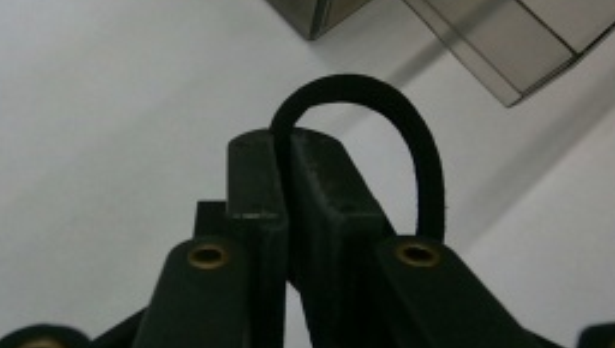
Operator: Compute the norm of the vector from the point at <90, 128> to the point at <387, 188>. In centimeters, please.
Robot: 13.4 centimeters
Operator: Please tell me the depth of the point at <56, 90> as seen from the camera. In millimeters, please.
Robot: 226 millimeters
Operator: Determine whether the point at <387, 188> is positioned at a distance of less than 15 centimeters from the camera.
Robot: nope
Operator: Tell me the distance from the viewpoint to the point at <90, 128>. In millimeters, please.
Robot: 222 millimeters
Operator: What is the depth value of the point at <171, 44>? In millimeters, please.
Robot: 241 millimeters
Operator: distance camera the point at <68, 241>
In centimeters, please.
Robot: 20.6 centimeters
